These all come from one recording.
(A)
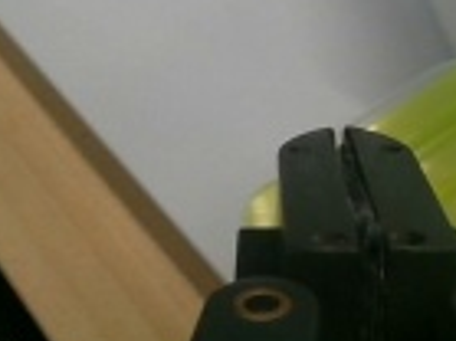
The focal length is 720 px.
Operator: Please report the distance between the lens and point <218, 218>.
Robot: 0.201 m
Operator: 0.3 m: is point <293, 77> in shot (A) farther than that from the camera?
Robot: Nope
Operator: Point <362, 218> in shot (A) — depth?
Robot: 0.086 m
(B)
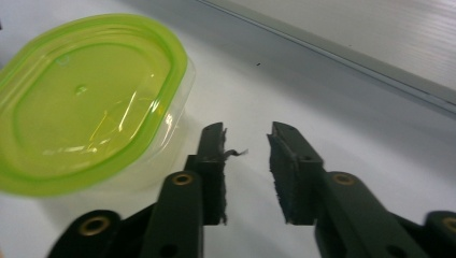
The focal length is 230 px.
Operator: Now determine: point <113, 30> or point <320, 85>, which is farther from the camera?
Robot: Point <320, 85>
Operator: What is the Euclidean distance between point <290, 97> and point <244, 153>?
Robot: 0.053 m
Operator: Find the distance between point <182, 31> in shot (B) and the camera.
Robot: 0.218 m
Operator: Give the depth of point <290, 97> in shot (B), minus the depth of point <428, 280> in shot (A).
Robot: 0.090 m
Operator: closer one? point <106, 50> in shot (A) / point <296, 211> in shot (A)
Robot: Point <296, 211> in shot (A)
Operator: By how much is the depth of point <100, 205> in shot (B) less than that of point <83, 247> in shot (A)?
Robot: 0.072 m
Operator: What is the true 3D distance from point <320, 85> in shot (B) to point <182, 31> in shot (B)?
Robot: 0.134 m
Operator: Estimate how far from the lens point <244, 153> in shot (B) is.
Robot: 0.152 m
